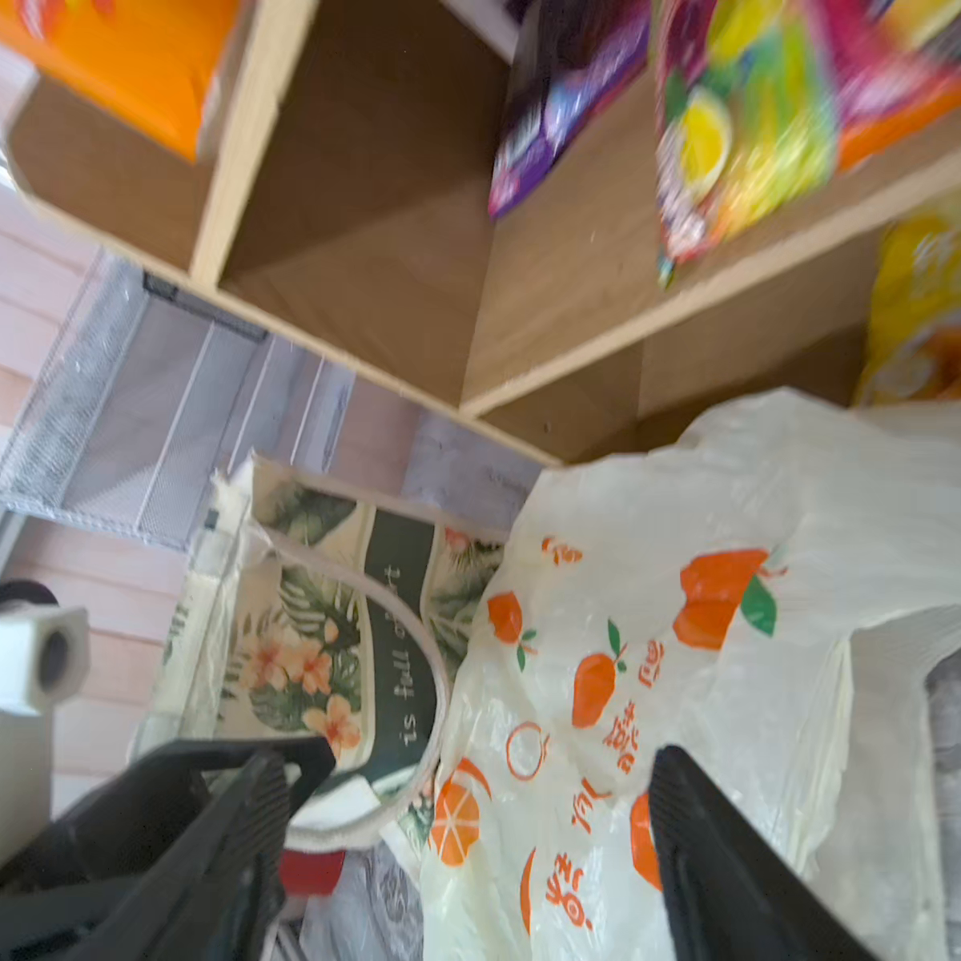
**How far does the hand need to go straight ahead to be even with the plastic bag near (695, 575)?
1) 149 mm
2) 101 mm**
1) 149 mm

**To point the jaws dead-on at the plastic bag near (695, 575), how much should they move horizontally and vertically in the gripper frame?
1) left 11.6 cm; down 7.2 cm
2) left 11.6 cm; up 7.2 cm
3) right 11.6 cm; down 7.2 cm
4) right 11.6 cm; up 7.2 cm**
3) right 11.6 cm; down 7.2 cm

